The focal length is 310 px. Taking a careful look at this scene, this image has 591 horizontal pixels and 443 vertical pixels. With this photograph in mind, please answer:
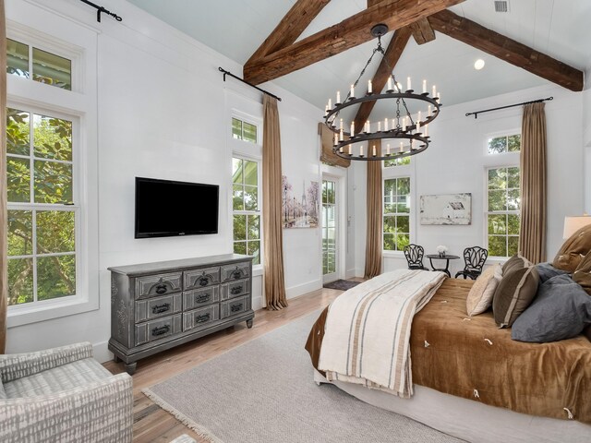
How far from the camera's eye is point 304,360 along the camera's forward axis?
9.59 feet

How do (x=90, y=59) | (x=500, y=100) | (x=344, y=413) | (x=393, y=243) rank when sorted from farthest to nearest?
(x=393, y=243), (x=500, y=100), (x=90, y=59), (x=344, y=413)

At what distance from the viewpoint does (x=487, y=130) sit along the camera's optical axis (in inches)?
219

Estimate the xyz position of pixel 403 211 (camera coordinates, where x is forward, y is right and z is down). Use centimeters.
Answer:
(661, 232, -21)

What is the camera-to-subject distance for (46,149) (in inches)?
106

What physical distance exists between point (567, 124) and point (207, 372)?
6.19 m

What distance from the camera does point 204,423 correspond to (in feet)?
6.68

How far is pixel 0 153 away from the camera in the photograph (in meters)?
2.15

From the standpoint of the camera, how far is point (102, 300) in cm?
291

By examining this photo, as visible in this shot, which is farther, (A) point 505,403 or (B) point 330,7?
(B) point 330,7

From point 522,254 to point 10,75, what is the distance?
22.1 feet

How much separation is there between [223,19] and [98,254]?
117 inches

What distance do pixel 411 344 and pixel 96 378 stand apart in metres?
1.90

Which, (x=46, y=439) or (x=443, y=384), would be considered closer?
(x=46, y=439)

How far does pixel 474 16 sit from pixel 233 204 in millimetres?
4257

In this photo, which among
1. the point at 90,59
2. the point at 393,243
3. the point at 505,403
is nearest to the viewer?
the point at 505,403

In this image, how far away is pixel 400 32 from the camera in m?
4.84

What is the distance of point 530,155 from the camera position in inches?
197

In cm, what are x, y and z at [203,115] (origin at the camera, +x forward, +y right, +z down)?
(380, -114, -131)

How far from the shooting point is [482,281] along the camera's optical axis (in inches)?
94.2

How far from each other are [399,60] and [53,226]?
5.58 meters

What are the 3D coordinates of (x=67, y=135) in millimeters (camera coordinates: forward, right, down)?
(2805, -2083, -790)

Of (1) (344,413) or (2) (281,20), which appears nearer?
(1) (344,413)
